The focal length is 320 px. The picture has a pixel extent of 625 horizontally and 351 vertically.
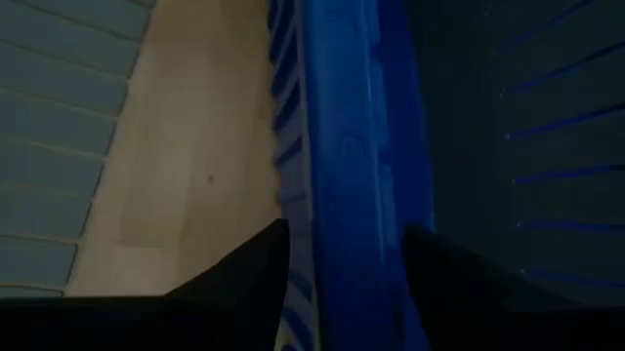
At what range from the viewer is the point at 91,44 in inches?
9.29

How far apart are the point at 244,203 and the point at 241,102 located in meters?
0.086

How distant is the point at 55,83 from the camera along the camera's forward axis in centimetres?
22.5

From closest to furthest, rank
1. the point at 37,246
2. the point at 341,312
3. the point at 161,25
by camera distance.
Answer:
1. the point at 341,312
2. the point at 37,246
3. the point at 161,25

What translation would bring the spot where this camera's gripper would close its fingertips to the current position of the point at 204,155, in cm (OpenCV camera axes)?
(-9.9, -3.6, 14.8)

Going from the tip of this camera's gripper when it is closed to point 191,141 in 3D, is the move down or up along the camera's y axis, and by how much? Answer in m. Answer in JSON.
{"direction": "up", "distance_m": 0.047}

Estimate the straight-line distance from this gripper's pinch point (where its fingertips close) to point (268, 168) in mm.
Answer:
174

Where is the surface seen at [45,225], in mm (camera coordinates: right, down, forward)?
(-184, 33, 215)

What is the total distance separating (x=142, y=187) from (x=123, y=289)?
74 mm

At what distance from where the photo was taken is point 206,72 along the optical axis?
0.265 m

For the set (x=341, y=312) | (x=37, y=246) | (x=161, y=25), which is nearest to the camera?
(x=341, y=312)

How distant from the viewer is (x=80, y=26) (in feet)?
0.770

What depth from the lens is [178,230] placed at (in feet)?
0.802

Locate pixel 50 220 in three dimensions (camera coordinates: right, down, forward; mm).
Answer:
(-181, 30, 216)

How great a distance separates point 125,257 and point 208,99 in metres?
0.137

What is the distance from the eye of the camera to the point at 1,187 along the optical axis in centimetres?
20.8

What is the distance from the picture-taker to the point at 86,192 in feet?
0.739

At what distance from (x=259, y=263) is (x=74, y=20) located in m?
0.269

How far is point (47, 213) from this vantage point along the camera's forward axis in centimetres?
21.6

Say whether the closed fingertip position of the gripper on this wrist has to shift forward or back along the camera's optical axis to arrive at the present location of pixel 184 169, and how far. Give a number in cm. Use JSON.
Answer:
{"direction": "forward", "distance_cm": 14.1}

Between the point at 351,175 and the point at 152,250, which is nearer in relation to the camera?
the point at 351,175

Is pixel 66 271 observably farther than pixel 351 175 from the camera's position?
Yes

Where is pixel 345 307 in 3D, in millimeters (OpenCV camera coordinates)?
(8, 34, 83)

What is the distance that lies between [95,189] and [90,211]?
1.6 cm

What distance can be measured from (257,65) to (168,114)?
87mm

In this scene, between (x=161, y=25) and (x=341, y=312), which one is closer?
(x=341, y=312)

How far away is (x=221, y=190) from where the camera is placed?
0.259 m
